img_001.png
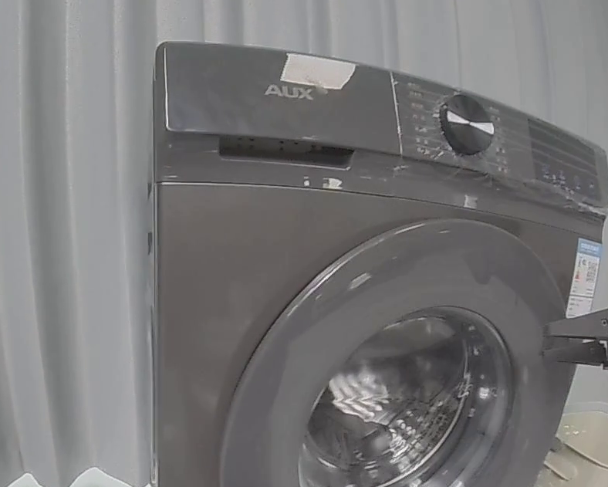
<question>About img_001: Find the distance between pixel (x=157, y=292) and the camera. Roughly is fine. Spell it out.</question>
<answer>Three hundred thirty-five millimetres</answer>
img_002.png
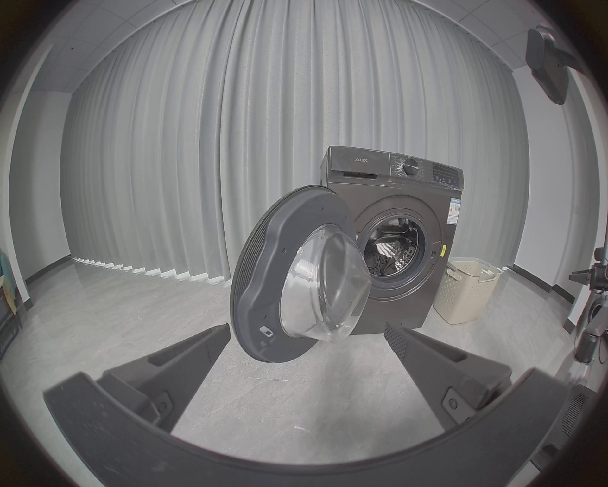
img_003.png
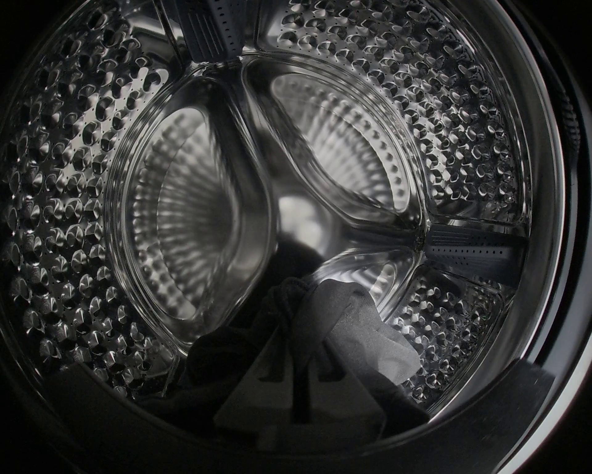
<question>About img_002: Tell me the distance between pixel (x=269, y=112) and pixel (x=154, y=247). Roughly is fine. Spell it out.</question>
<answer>One thousand four hundred thirty-one millimetres</answer>
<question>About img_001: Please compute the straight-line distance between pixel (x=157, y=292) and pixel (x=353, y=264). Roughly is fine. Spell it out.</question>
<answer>One hundred eighty-five millimetres</answer>
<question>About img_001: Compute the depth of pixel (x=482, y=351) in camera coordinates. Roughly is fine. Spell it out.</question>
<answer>Five hundred eight millimetres</answer>
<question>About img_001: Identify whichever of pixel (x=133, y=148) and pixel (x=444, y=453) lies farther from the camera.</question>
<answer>Pixel (x=133, y=148)</answer>
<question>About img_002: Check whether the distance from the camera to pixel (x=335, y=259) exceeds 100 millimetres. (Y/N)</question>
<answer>Y</answer>
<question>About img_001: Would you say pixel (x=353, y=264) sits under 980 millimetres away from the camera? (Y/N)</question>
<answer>Y</answer>
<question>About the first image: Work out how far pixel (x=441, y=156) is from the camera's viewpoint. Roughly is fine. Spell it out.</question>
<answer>Four hundred sixteen millimetres</answer>
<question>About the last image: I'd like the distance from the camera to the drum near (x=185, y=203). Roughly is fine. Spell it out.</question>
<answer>One hundred sixty-seven millimetres</answer>
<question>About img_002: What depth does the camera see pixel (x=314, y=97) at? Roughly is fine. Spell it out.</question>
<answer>Eight hundred twenty-three millimetres</answer>
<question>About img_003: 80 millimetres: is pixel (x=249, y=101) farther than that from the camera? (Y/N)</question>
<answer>Y</answer>
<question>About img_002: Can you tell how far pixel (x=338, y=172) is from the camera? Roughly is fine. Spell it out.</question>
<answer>Five hundred nineteen millimetres</answer>
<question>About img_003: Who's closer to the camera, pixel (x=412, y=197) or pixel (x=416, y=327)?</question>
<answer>Pixel (x=416, y=327)</answer>
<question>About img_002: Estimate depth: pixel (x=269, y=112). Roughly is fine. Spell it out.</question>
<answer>Eight hundred seventy-eight millimetres</answer>
